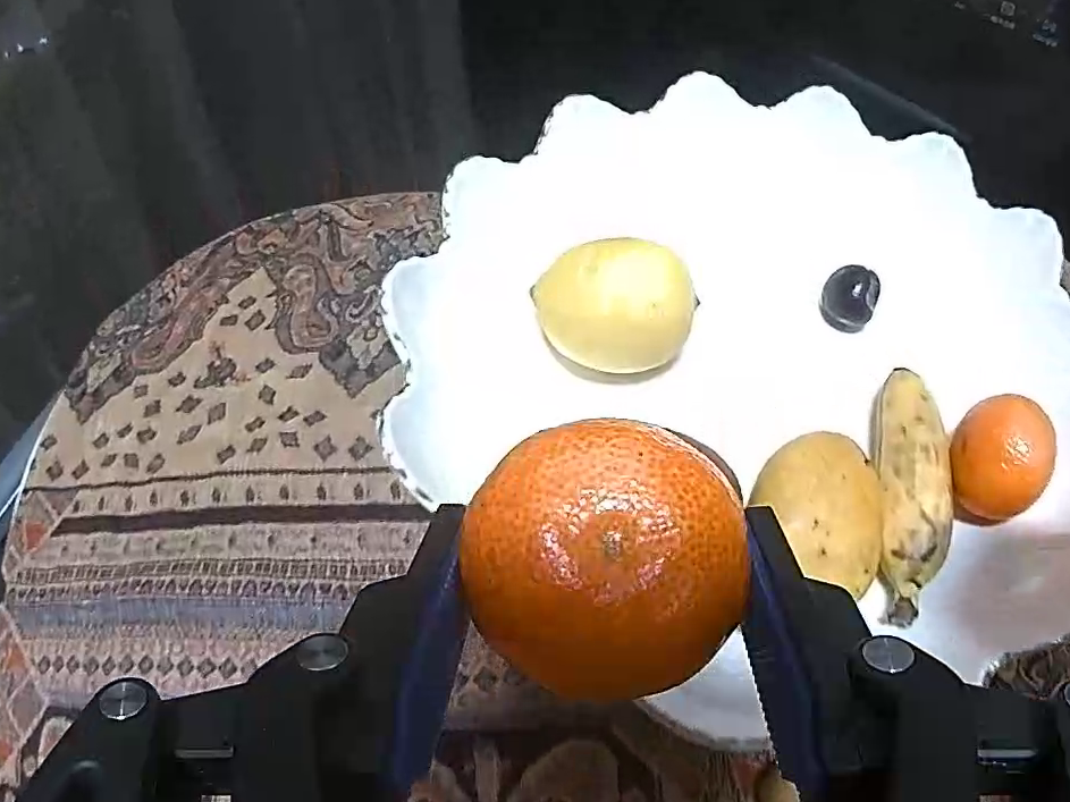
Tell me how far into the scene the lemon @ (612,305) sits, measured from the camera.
Looks like 25.6 centimeters.
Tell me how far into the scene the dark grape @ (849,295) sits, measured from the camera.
Looks like 29.2 centimeters.
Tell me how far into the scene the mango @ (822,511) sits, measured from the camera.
Looks like 21.5 centimeters.
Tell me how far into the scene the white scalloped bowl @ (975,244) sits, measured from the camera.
Looks like 28.8 centimeters.
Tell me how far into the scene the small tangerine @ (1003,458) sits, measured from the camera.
Looks like 21.9 centimeters.
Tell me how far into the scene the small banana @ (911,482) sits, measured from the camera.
Looks like 23.2 centimeters.
